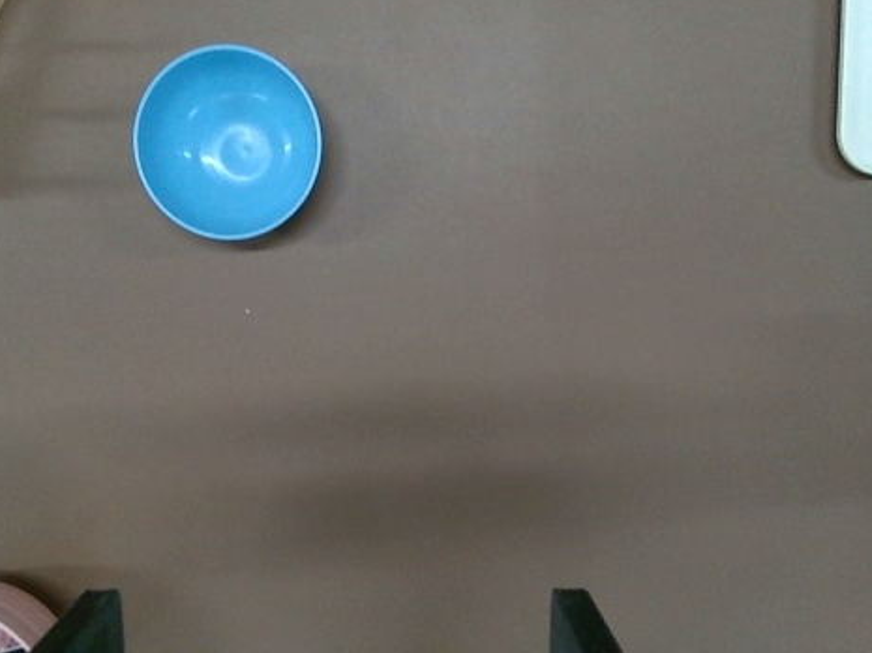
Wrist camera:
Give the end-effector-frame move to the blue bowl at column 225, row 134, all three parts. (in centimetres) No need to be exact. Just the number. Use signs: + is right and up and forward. -11, +18, +40
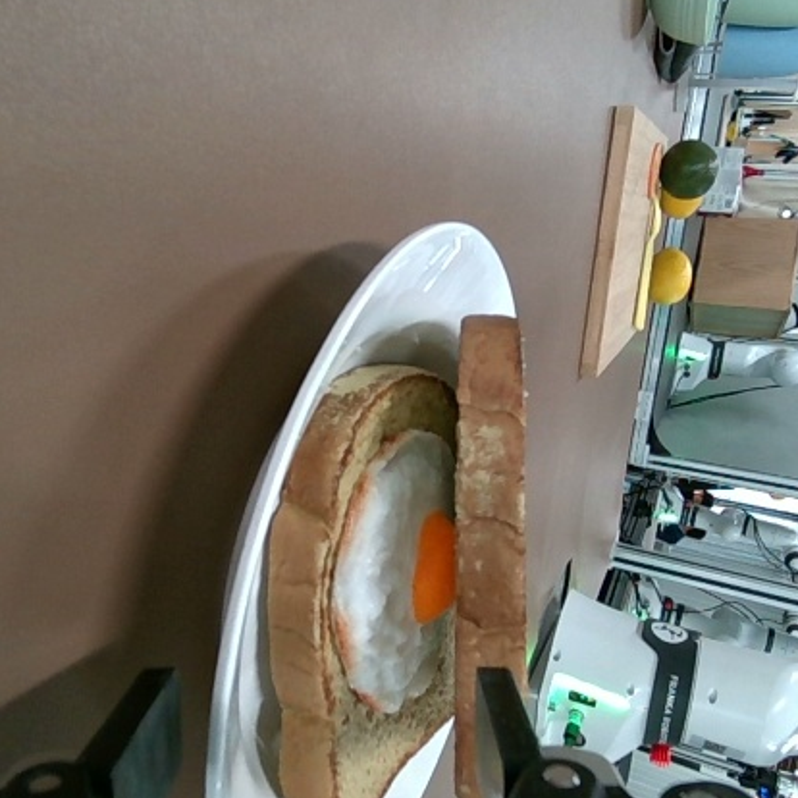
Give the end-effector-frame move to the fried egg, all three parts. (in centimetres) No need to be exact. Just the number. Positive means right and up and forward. +2, +2, +6
